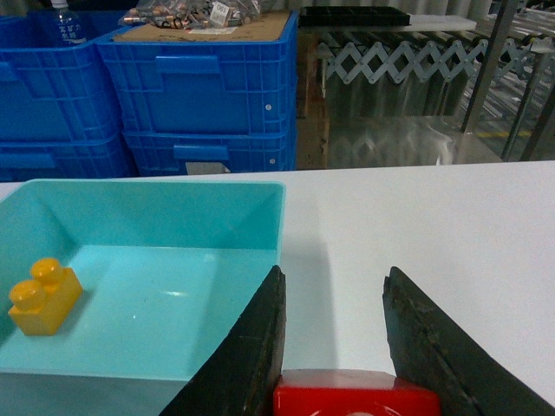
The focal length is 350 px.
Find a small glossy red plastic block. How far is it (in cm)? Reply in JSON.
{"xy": [305, 392], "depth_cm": 6.4}
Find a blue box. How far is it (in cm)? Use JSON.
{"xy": [176, 87], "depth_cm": 59.7}
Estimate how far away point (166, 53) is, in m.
0.563
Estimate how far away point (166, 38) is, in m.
0.642
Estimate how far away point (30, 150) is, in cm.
63.0
